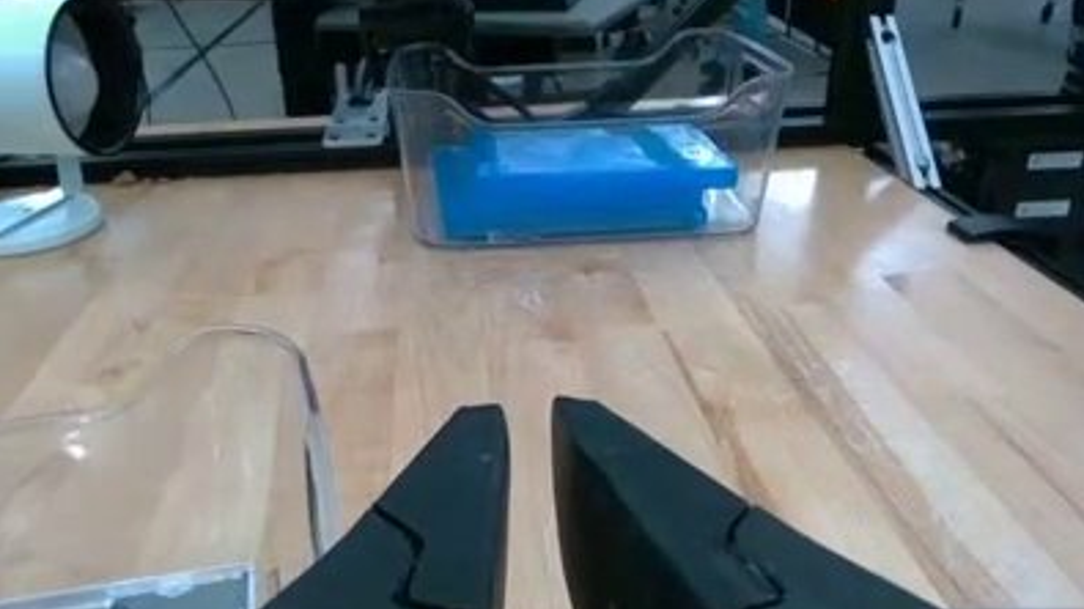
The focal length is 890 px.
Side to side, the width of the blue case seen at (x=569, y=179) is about 7 centimetres.
